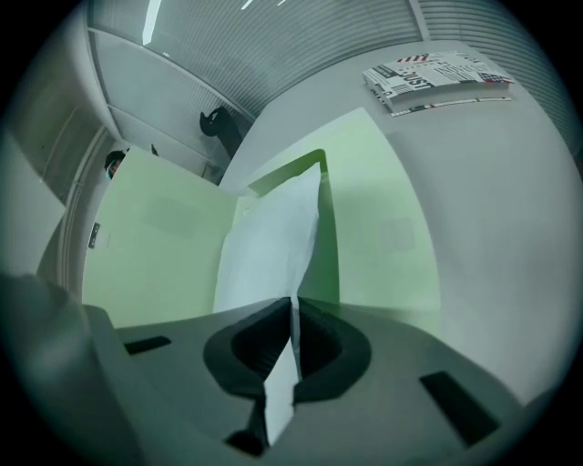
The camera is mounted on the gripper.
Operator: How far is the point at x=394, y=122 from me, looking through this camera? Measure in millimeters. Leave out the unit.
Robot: 141
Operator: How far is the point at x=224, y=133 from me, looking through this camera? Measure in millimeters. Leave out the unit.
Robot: 786
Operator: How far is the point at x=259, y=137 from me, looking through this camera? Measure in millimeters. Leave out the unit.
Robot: 470
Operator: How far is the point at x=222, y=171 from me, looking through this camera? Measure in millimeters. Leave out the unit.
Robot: 1783
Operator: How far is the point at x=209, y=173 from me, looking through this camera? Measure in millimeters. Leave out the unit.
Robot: 1945
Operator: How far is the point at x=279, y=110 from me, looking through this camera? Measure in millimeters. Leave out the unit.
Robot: 459
